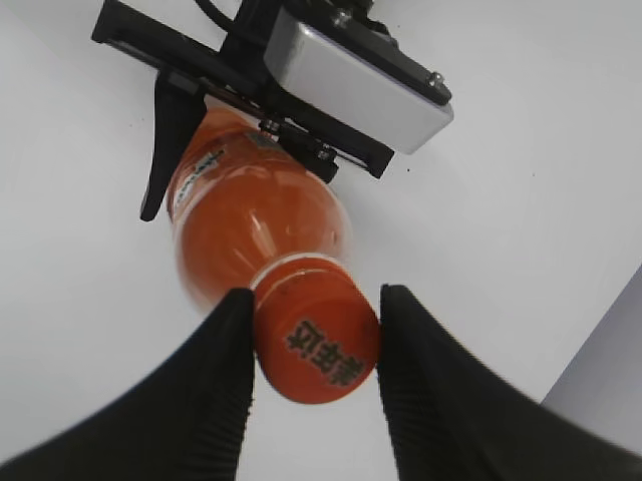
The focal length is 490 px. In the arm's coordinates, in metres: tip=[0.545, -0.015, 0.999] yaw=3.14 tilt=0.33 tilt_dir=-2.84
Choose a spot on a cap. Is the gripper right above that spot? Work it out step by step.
Cap: pixel (319, 340)
Where the gripper would land: (318, 325)
Error right in the picture ≈ -0.003 m
Error up in the picture ≈ 0.002 m
Picture right, in the arm's axes = (cos(yaw), sin(yaw)) = (cos(3.14), sin(3.14)) = (-1.000, 0.002)
Picture up, in the arm's axes = (-sin(yaw), cos(yaw)) = (-0.002, -1.000)
Move = error right * picture right + error up * picture up = -0.003 * (-1.000, 0.002) + 0.002 * (-0.002, -1.000) = (0.003, -0.002) m
Goal = tip + move = (0.545, -0.015) + (0.003, -0.002) = (0.548, -0.017) m
Length of the move = sqrt(0.003^2 + (-0.002)^2) = 0.004 m
Lined up (within 0.02 m)? 0.004 < 0.02, so yes
